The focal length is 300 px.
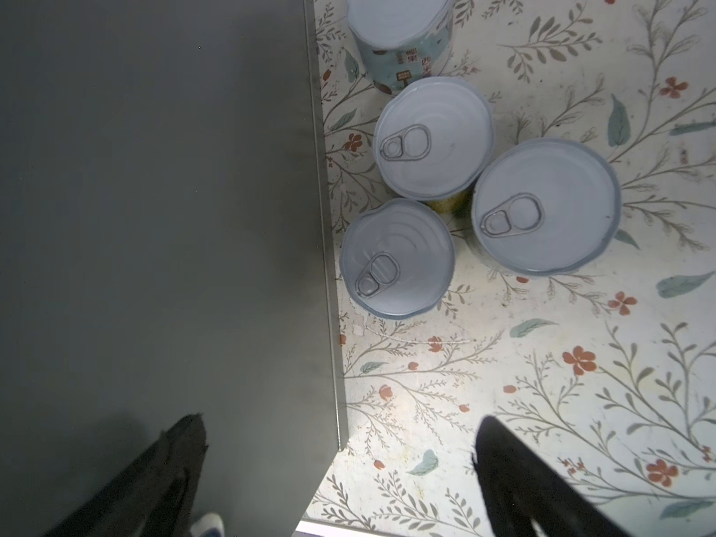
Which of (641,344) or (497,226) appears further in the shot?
(641,344)

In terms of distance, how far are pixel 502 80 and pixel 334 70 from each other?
14.4 cm

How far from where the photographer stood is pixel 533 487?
0.071 meters

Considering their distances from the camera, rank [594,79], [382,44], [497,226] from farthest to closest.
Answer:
[594,79] → [382,44] → [497,226]

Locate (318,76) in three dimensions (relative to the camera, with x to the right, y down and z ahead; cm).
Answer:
(-3.8, -16.8, 27.7)

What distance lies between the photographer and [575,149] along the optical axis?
0.579ft

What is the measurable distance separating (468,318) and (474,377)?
0.042 metres

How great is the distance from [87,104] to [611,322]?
309 millimetres

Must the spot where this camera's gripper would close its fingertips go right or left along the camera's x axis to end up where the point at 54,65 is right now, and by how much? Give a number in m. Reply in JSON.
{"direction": "left", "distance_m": 0.087}

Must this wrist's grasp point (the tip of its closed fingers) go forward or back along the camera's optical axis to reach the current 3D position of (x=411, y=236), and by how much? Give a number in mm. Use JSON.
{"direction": "forward", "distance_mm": 102}

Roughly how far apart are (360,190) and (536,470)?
22.8 cm

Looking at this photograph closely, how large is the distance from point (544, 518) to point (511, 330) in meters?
0.186

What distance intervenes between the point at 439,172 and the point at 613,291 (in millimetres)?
149

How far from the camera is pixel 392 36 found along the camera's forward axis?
0.672ft

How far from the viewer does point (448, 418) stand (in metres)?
0.248

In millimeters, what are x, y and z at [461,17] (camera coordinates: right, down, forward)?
(85, -195, 251)

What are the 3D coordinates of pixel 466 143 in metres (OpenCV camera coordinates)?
(0.067, -0.073, 0.191)

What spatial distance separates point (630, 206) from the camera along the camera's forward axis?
8.74 inches

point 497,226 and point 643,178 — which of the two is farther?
point 643,178

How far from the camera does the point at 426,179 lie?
0.197 m

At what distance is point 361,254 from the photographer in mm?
206

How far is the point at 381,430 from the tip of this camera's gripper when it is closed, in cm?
18.6

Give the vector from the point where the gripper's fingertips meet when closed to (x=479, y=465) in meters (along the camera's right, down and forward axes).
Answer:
(0.045, 0.009, 0.002)

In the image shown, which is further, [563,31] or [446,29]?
[563,31]

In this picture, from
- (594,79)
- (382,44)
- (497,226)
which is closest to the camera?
(497,226)

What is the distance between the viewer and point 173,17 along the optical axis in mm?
130

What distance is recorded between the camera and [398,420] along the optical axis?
257mm
